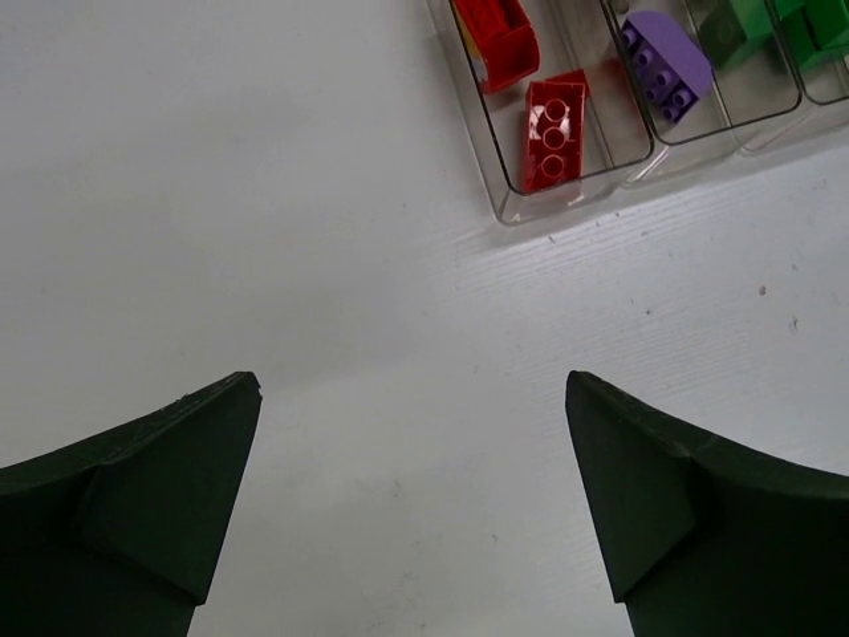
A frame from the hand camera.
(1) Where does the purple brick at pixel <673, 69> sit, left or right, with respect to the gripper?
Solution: right
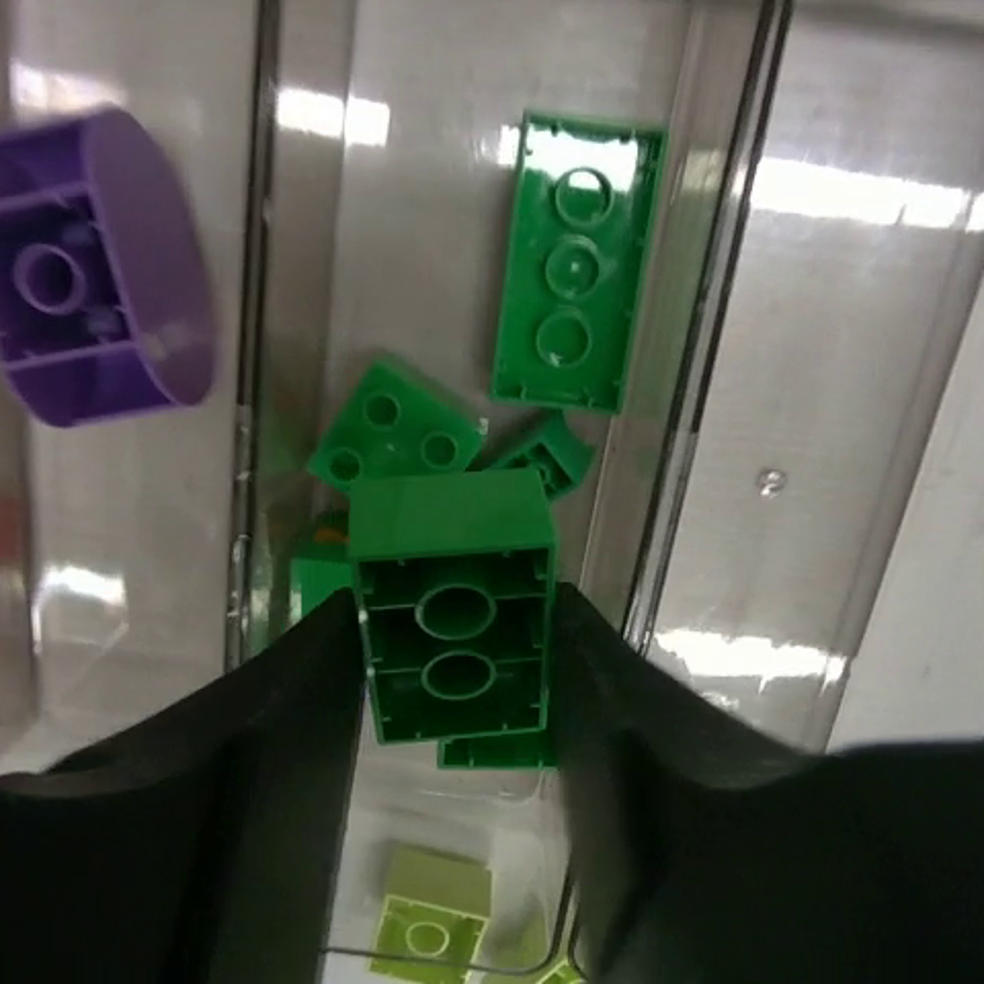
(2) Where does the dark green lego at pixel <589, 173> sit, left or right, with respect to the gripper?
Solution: right
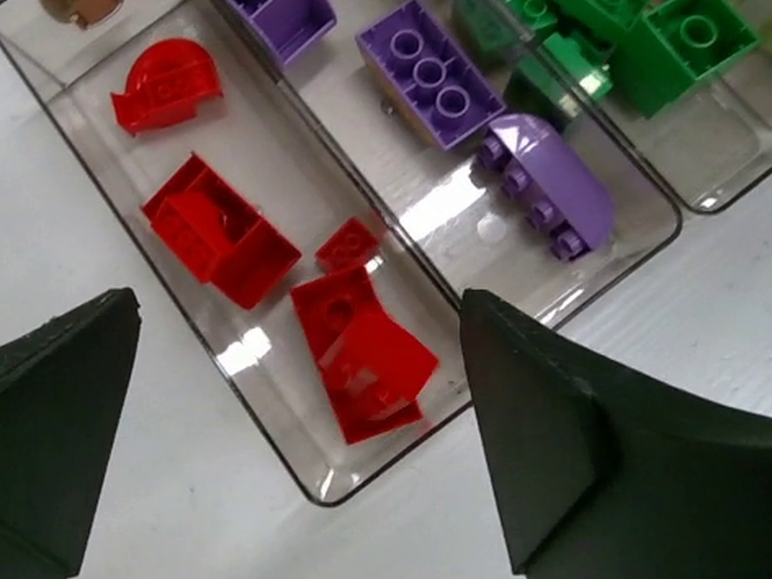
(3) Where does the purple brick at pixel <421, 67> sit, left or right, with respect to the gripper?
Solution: right
